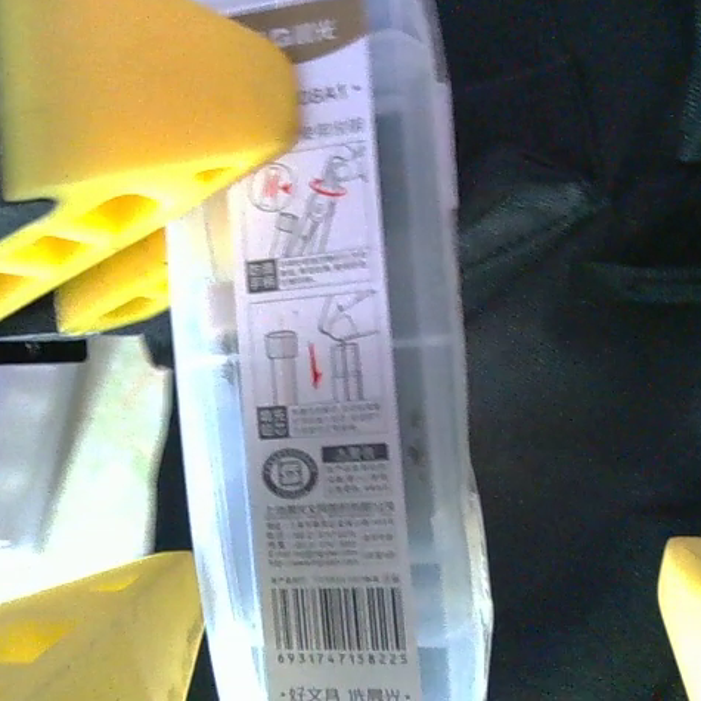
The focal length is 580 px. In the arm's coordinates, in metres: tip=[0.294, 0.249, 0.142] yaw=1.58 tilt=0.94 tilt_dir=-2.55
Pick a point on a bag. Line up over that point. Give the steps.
Bag: pixel (638, 332)
Where the gripper would land: (431, 572)
Offset right in the image ~ 0.018 m
Offset up in the image ~ 0.057 m
Image right, in the arm's axes = (cos(yaw), sin(yaw)) = (cos(1.58), sin(1.58)) = (-0.009, 1.000)
Image up, in the arm's axes = (-sin(yaw), cos(yaw)) = (-1.000, -0.009)
Move = offset right * image right + offset up * image up = 0.018 * (-0.009, 1.000) + 0.057 * (-1.000, -0.009) = (-0.057, 0.017) m
Target = tip + move = (0.294, 0.249) + (-0.057, 0.017) = (0.237, 0.266) m
Length of the move = sqrt((-0.057)**2 + 0.017**2) = 0.059 m
Lined up already (within 0.02 m)? 0.059 >= 0.02, so no
